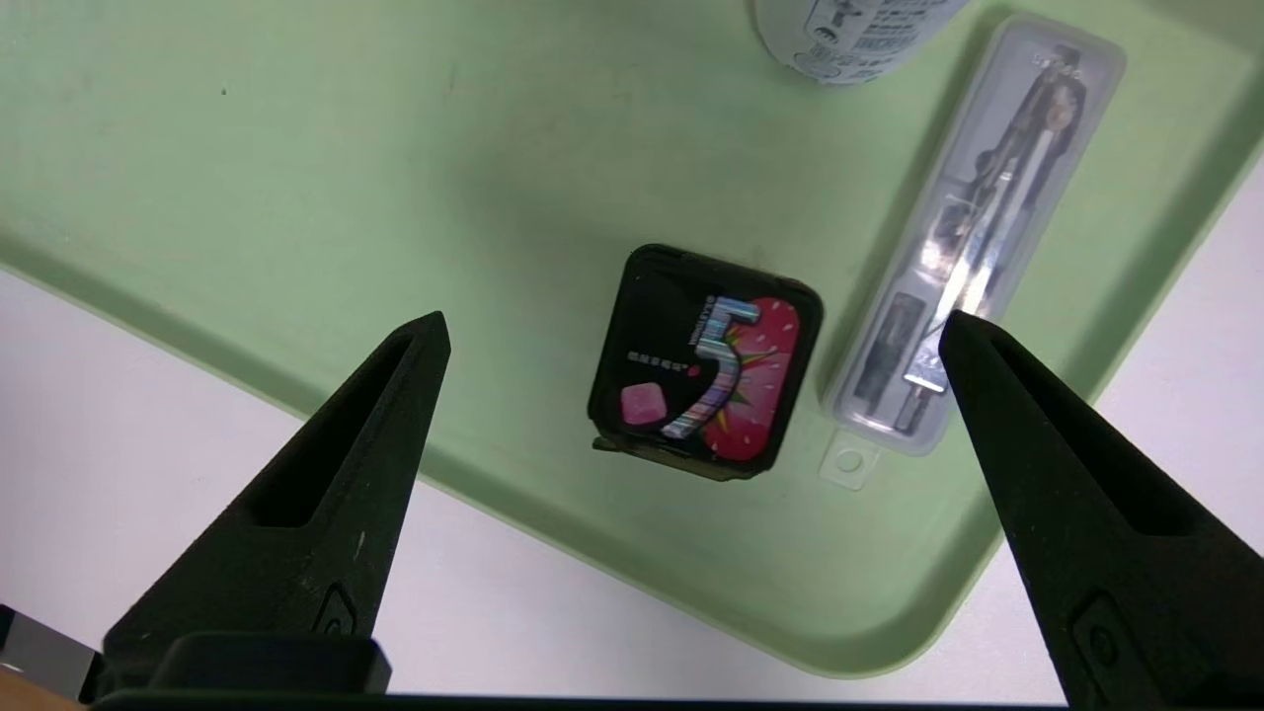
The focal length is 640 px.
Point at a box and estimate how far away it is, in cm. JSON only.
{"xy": [706, 360], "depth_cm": 12.9}
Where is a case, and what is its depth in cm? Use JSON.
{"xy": [973, 231], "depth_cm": 18.3}
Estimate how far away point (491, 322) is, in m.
0.215
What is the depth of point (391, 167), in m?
0.209
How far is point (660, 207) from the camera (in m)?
0.203
